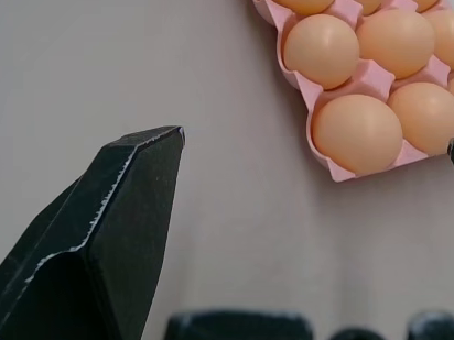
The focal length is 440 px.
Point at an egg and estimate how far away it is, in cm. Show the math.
Position in the image: (357, 132)
Edge pixels: (322, 108), (396, 157)
Apparent size = √((396 − 322)² + (157 − 108)²) = 89 px
Real size ≈ 4.2 cm
Depth = focal length × real size / apparent size = 440 × 4.2 / 89 = 20.8 cm
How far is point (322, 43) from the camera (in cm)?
21.4
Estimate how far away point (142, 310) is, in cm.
7.4
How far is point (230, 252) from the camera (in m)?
0.181
